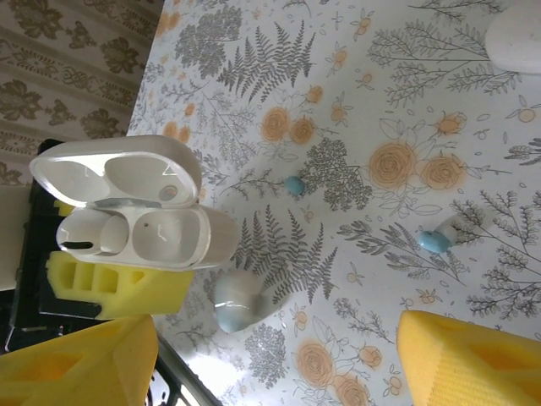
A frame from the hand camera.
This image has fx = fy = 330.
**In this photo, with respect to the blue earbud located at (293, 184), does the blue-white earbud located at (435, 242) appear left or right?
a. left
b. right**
b

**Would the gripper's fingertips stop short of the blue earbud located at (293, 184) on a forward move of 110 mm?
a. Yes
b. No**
a

